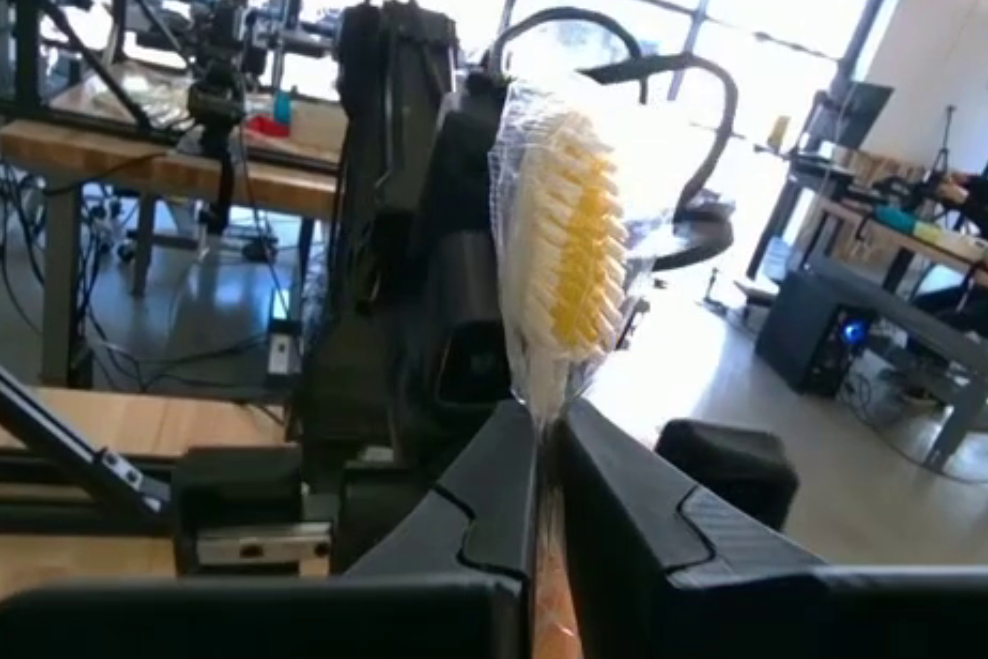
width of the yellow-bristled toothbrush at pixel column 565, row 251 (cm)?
1.7 cm

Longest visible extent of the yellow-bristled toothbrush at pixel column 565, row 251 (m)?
0.045 m

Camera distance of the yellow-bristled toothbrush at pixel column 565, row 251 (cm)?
10.1 cm

